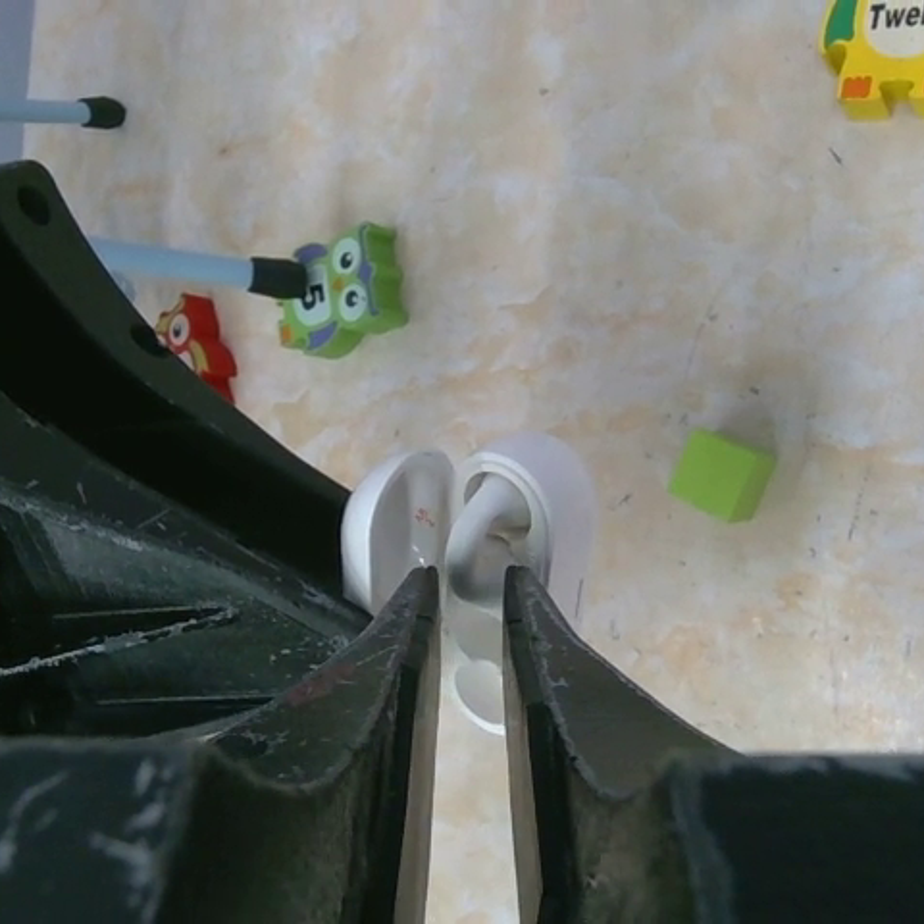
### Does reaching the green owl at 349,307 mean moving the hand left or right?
left

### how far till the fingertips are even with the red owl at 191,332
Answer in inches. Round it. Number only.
11

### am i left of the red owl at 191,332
nope

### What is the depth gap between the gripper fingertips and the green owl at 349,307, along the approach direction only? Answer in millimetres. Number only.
230

